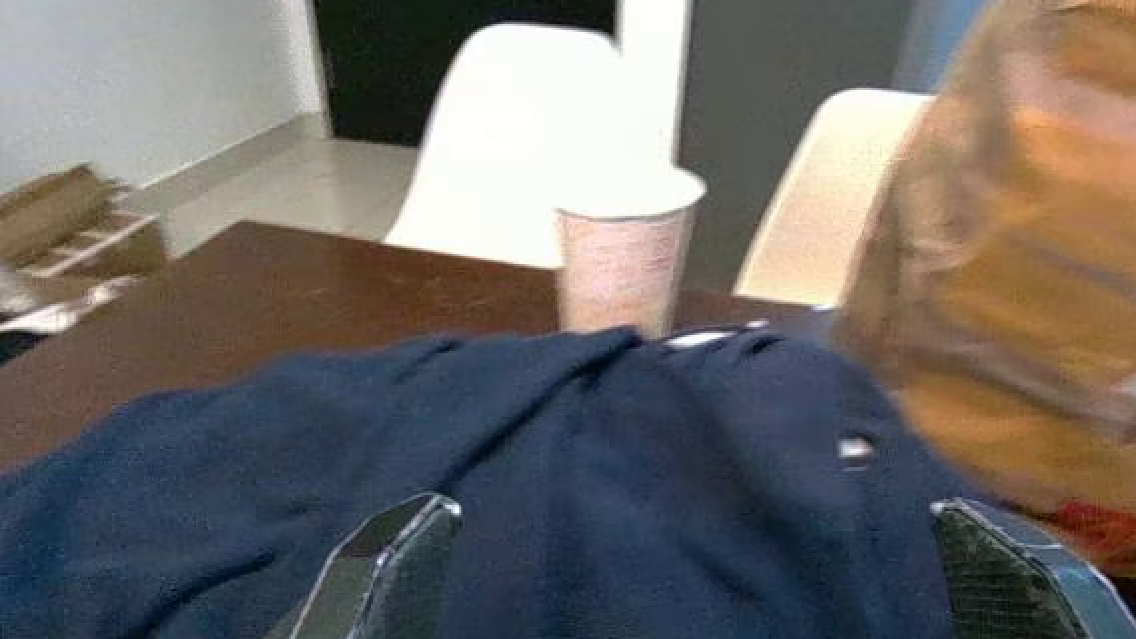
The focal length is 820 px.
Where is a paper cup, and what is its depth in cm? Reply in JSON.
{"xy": [626, 227], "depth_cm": 42.2}
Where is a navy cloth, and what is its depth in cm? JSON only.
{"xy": [656, 635], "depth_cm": 16.0}
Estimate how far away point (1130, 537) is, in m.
0.258
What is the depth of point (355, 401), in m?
0.235
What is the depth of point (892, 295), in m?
0.256
